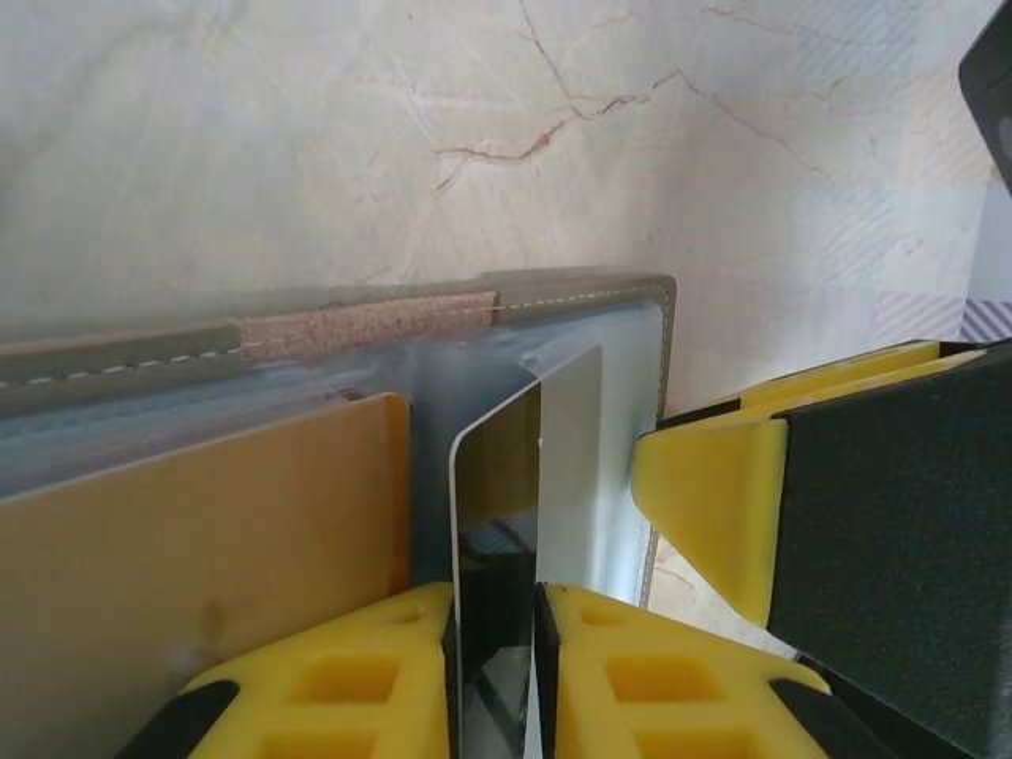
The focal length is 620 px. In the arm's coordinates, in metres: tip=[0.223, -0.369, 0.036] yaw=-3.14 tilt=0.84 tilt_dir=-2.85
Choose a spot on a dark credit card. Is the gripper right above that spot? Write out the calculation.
Dark credit card: at (506, 475)
Spot straight below the gripper: (502, 616)
Error right in the picture ≈ 0.004 m
Error up in the picture ≈ 0.021 m
Picture right, in the arm's axes = (cos(yaw), sin(yaw)) = (cos(-3.14), sin(-3.14)) = (-1.000, -0.002)
Picture up, in the arm's axes = (-sin(yaw), cos(yaw)) = (0.002, -1.000)
Move = error right · picture right + error up · picture up = 0.004 · (-1.000, -0.002) + 0.021 · (0.002, -1.000) = (-0.004, -0.021) m
Target = tip + move = (0.223, -0.369) + (-0.004, -0.021) = (0.219, -0.390) m
Length of the move = √((-0.004)² + (-0.021)²) = 0.021 m
Lined up (within 0.02 m)? 0.021 ≥ 0.02, so no
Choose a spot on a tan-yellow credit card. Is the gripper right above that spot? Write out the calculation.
Tan-yellow credit card: at (206, 538)
Spot straight below the gripper: (502, 616)
Error right in the picture ≈ -0.037 m
Error up in the picture ≈ 0.024 m
Picture right, in the arm's axes = (cos(yaw), sin(yaw)) = (cos(-3.14), sin(-3.14)) = (-1.000, -0.002)
Picture up, in the arm's axes = (-sin(yaw), cos(yaw)) = (0.002, -1.000)
Move = error right · picture right + error up · picture up = -0.037 · (-1.000, -0.002) + 0.024 · (0.002, -1.000) = (0.037, -0.024) m
Target = tip + move = (0.223, -0.369) + (0.037, -0.024) = (0.260, -0.393) m
Length of the move = √(0.037² + (-0.024)²) = 0.044 m
Lined up (within 0.02 m)? 0.044 ≥ 0.02, so no
